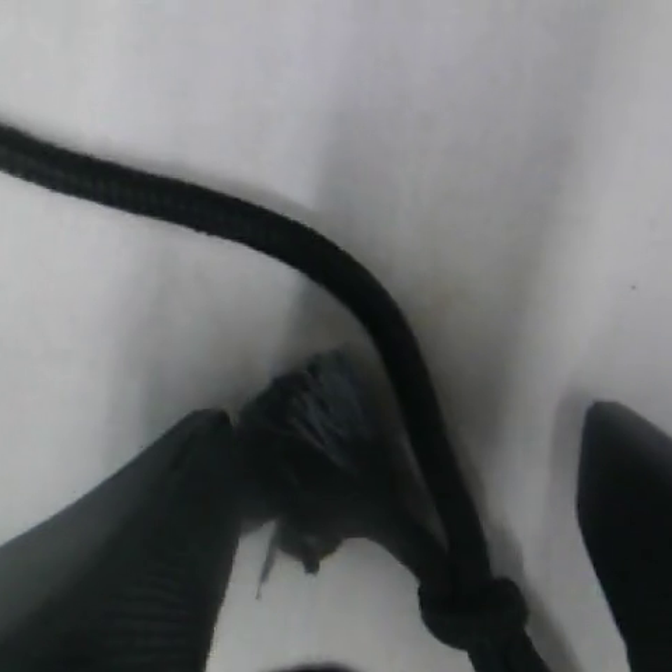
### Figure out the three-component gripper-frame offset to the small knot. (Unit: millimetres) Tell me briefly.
Approximately 13 mm to the right, 28 mm down and 0 mm back.

